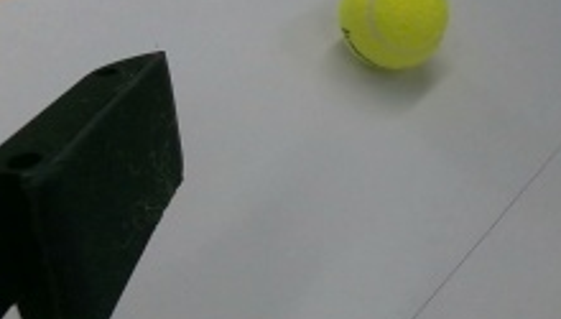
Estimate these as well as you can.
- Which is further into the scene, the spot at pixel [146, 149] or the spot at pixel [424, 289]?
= spot at pixel [424, 289]
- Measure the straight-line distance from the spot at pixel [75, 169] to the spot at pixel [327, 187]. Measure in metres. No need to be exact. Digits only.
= 0.22
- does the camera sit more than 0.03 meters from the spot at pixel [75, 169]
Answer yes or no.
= yes
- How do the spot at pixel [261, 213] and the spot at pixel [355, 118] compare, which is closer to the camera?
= spot at pixel [261, 213]
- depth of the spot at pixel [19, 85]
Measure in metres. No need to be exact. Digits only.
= 0.32
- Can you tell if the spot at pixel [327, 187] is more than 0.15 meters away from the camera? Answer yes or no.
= yes
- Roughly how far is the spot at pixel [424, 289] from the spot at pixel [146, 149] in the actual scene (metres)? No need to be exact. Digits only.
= 0.19
